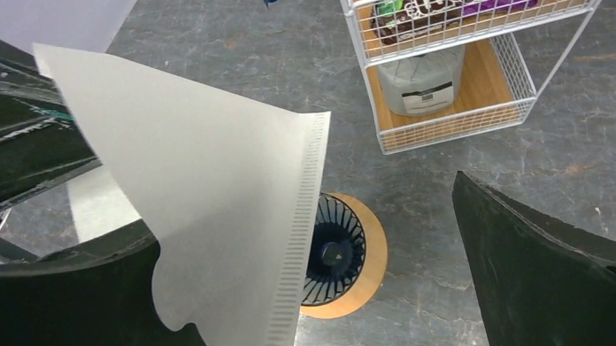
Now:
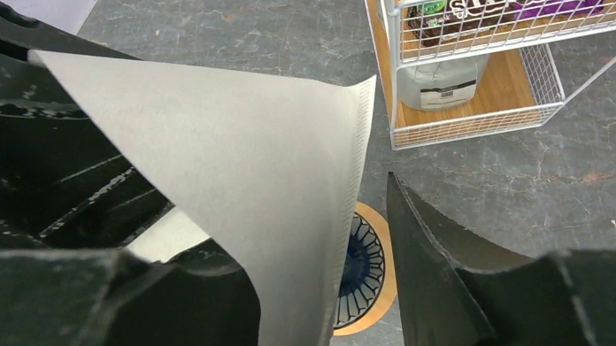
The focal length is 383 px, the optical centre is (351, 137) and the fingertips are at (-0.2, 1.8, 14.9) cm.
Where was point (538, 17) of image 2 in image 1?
[480, 12]
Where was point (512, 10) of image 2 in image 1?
[458, 8]
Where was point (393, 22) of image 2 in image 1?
[351, 22]
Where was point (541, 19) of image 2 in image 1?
[483, 13]
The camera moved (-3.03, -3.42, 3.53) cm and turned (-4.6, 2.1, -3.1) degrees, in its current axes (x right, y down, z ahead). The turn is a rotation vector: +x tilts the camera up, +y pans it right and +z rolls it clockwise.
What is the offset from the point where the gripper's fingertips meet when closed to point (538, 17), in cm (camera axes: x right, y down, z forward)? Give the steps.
Match in image 1: (480, 12)
Lens distortion: small
Corrected for the turn = (480, 12) rotated by (4.6, -2.1, 3.1) degrees = (476, -14)
Shift in x = 476 − 538 = -62 px
Pixels from centre = 476 − 351 = 125 px
Depth = (focal length × move right − pixels from centre × move ahead) / shift = (383 × (-3.03) − 125 × 3.53) / (-62) = (-1160.49 − 441.25) / (-62) = -1601.74 / (-62) = 25.8 cm
Right of the camera ≈ 12.7 cm
Down from the camera ≈ -8.2 cm
From the fingertips = (right, down, depth) − fingertips = (12.7, -8.2, 25.8) − (-0.2, 1.8, 14.9) = (12.9, -10.0, 10.9) cm
Between the fingers? no
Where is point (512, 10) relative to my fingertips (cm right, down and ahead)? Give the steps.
Match in image 1: (458, 8)
Lens distortion: small
Corrected for the turn = (458, 8) rotated by (4.6, -2.1, 3.1) degrees = (454, -20)
Shift in x = 454 − 512 = -58 px
Pixels from centre = 454 − 351 = 103 px
Depth = (focal length × move right − pixels from centre × move ahead) / shift = (383 × (-3.03) − 103 × 3.53) / (-58) = (-1160.49 − 363.59) / (-58) = -1524.08 / (-58) = 26.3 cm
Right of the camera = (x − centre x) × depth / focal length = (512 − 351) × 26.3 / 383 = 11.1 cm
Down from the camera = (y − centre y) × depth / focal length = (10 − 137) × 26.3 / 383 = -8.7 cm
From the fingertips = (right, down, depth) − fingertips = (11.1, -8.7, 26.3) − (-0.2, 1.8, 14.9) = (11.3, -10.5, 11.4) cm
Between the fingers? no
